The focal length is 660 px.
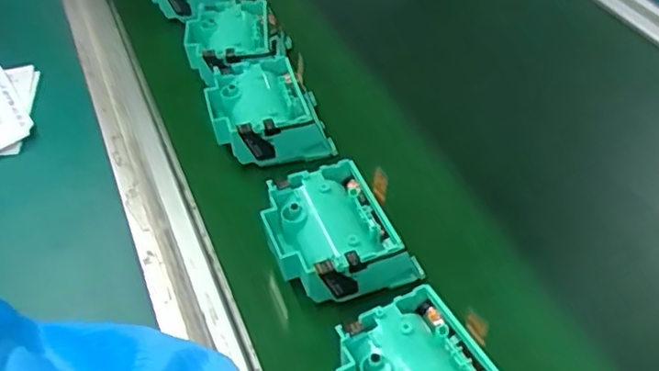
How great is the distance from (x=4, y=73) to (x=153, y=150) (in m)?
0.168

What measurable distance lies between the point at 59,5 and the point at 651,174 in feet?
2.007

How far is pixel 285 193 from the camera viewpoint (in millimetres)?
389

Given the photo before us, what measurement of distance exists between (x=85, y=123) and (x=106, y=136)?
0.036 m

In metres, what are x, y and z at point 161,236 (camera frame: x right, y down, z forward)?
(-0.105, 0.032, 0.412)

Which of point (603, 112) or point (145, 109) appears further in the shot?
point (603, 112)

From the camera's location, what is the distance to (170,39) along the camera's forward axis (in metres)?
0.621

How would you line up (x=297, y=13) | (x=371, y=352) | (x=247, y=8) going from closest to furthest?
(x=371, y=352), (x=247, y=8), (x=297, y=13)

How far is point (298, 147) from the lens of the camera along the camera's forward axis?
0.446 m

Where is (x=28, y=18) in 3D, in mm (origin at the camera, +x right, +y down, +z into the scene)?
(-315, -174, 691)

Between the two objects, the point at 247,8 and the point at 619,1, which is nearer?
the point at 247,8

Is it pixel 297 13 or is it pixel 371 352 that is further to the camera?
pixel 297 13

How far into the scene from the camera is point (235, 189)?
503mm

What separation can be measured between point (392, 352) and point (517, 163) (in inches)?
14.79

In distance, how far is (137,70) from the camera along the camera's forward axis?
1.893 feet

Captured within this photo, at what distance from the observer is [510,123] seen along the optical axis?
2.064ft

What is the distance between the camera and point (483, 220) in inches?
19.26

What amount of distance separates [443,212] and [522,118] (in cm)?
18.7

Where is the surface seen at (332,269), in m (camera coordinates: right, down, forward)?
(0.002, 0.044, 0.345)

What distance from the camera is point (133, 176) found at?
45.9 cm

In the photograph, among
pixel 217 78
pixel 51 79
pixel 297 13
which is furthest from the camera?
pixel 297 13

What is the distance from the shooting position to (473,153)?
639 millimetres

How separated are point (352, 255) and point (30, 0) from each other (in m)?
0.544
